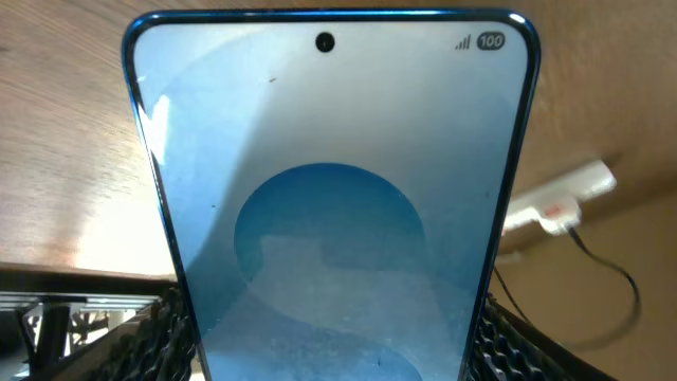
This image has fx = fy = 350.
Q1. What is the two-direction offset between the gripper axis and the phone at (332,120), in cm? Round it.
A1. 0 cm to the left / 5 cm up

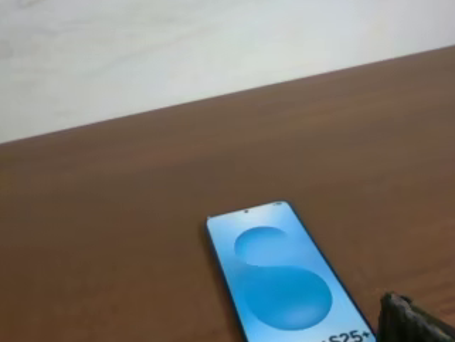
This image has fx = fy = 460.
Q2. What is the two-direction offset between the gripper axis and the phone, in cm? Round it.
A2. 9 cm to the right / 15 cm down

